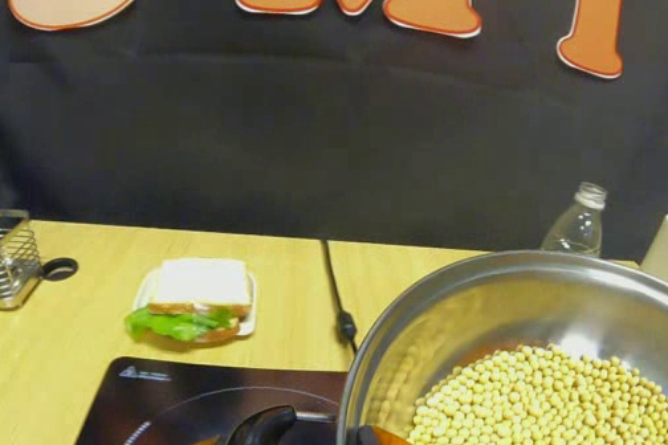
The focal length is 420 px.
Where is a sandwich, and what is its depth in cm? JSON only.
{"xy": [199, 307], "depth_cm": 43.2}
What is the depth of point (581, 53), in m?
0.45
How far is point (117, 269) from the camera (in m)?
0.55
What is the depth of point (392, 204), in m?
0.64
